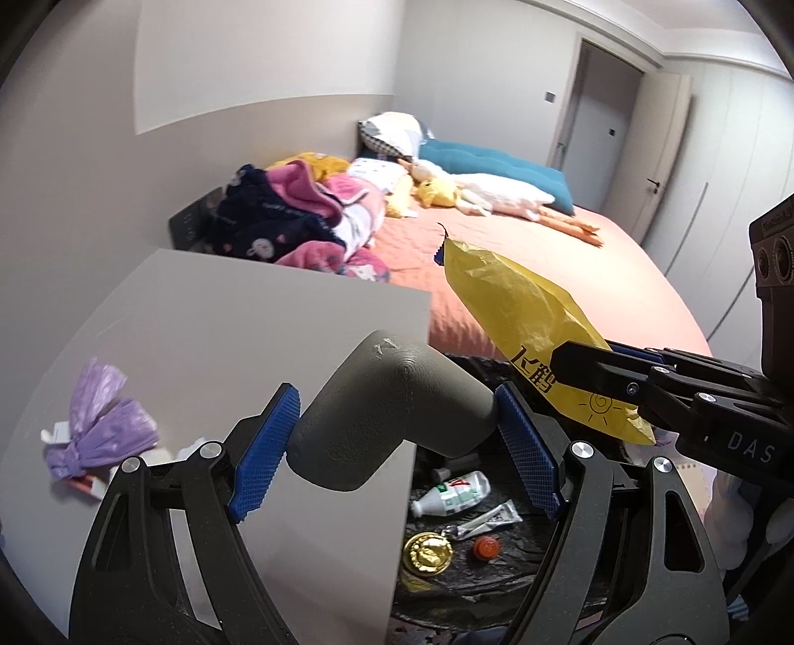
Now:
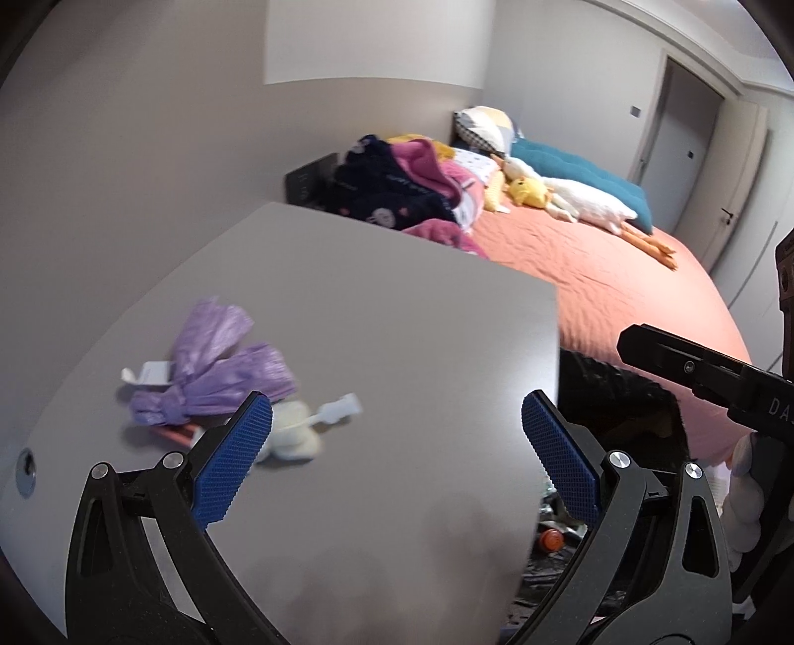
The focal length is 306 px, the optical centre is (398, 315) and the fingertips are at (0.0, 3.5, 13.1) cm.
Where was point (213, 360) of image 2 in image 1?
[95, 418]
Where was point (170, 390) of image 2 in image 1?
[69, 447]
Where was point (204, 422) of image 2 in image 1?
[98, 472]
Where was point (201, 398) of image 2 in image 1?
[90, 452]
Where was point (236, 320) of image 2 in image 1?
[111, 378]
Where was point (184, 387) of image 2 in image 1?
[77, 443]
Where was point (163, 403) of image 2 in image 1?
[66, 458]
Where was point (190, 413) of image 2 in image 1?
[85, 465]
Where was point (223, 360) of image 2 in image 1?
[103, 416]
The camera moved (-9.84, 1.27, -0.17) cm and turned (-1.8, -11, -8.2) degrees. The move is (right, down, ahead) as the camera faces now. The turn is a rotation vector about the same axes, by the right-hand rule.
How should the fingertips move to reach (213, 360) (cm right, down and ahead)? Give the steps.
Same point in image 1: (95, 418)
Lens distortion: too large to triangulate
Depth by eye ~ 21.2 cm
Right of the camera ~ -14.9 cm
Down from the camera ~ 3.6 cm
From the fingertips = (right, down, depth) - fingertips = (-14.9, 3.6, 21.2) - (0.0, 3.5, 13.1) = (-14.9, 0.1, 8.1) cm
Would the fingertips close on that exact spot? no
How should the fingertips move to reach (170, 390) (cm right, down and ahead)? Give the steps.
Same point in image 1: (69, 447)
Lens distortion: too large to triangulate
Depth by eye ~ 18.2 cm
Right of the camera ~ -17.5 cm
Down from the camera ~ 5.8 cm
From the fingertips = (right, down, depth) - fingertips = (-17.5, 5.8, 18.2) - (0.0, 3.5, 13.1) = (-17.5, 2.3, 5.1) cm
Would the fingertips close on that exact spot? no
